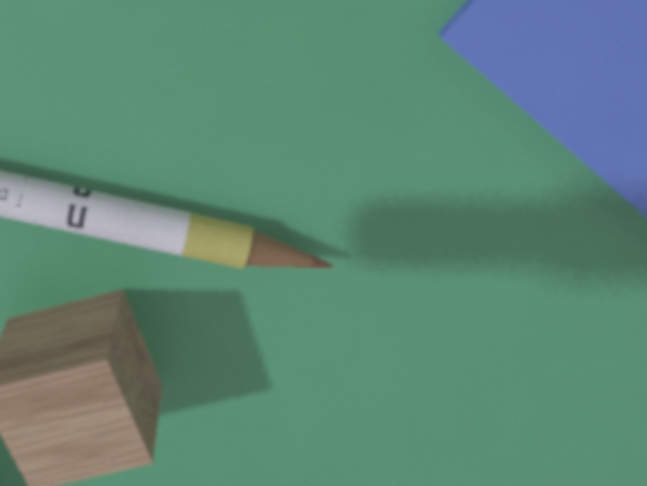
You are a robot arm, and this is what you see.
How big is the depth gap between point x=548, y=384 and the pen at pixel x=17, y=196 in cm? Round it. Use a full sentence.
Compared with the pen at pixel x=17, y=196, point x=548, y=384 is farther from the lens by 5 cm.
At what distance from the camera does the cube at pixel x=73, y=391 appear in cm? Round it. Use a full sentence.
The cube at pixel x=73, y=391 has a depth from the camera of 20 cm.
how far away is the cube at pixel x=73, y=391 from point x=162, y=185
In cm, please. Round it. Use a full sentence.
The distance from point x=162, y=185 to the cube at pixel x=73, y=391 is 5 cm.
